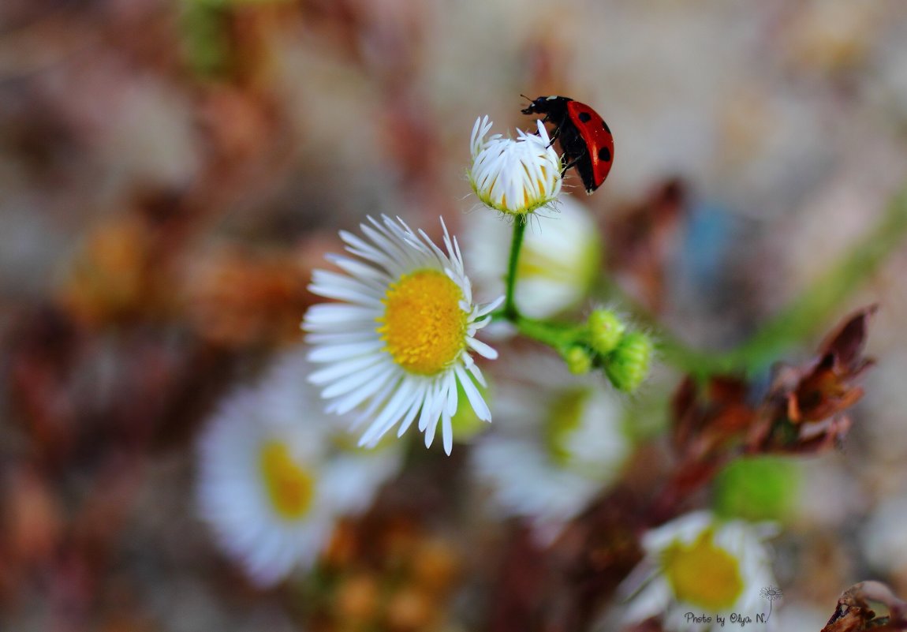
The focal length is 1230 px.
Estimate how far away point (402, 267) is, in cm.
8.4
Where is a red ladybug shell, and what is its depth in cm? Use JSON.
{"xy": [593, 139], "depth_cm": 8.0}
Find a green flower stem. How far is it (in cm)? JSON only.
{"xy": [513, 271], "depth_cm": 7.8}
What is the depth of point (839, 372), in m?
0.08
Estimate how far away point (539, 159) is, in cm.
7.5
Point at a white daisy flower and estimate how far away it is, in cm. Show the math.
Pixel: (397, 333)
Endpoints: (382, 217), (427, 445)
Apparent size = √((427 − 382)² + (445 − 217)²) = 232 px
Real size ≈ 1.6 cm
Depth = focal length × real size / apparent size = 1230 × 1.6 / 232 = 8.5 cm
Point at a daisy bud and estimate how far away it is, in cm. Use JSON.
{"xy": [513, 170], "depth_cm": 7.4}
